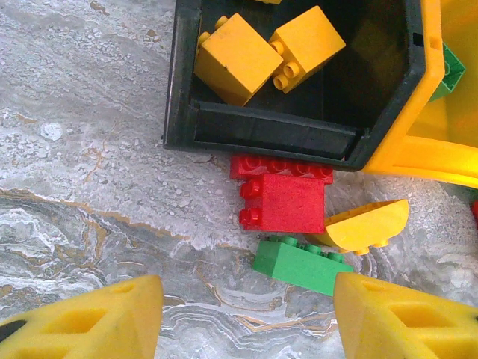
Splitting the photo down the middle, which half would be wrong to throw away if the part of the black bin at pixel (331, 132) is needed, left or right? right
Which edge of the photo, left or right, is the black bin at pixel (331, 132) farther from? left
